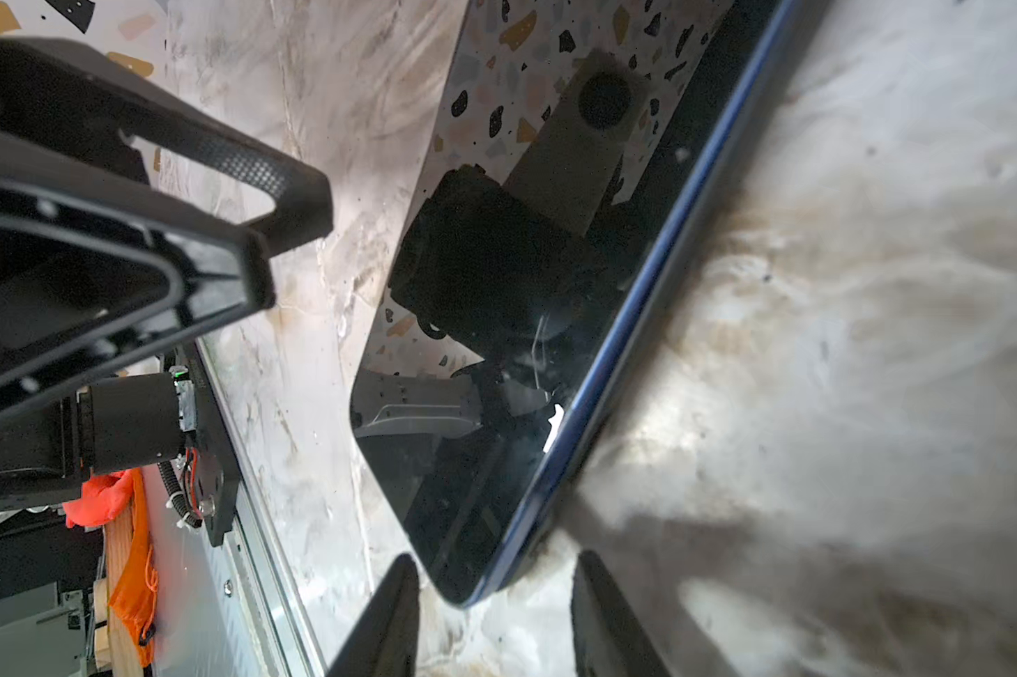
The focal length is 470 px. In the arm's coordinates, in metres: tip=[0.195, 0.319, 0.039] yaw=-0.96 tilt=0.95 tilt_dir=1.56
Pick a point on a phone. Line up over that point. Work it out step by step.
Phone: at (647, 10)
Spot straight below the gripper: (518, 564)
Offset right in the picture ≈ 0.033 m
Offset up in the picture ≈ 0.096 m
Picture right, in the arm's axes = (cos(yaw), sin(yaw)) = (cos(-0.96), sin(-0.96)) = (0.574, -0.819)
Picture up, in the arm's axes = (-sin(yaw), cos(yaw)) = (0.819, 0.574)
Move = offset right * picture right + offset up * picture up = 0.033 * (0.574, -0.819) + 0.096 * (0.819, 0.574) = (0.098, 0.028) m
Goal = tip + move = (0.195, 0.319) + (0.098, 0.028) = (0.293, 0.347) m
Distance to move = sqrt(0.098^2 + 0.028^2) = 0.102 m
Lined up to begin with (within 0.02 m)? 0.102 >= 0.02, so no
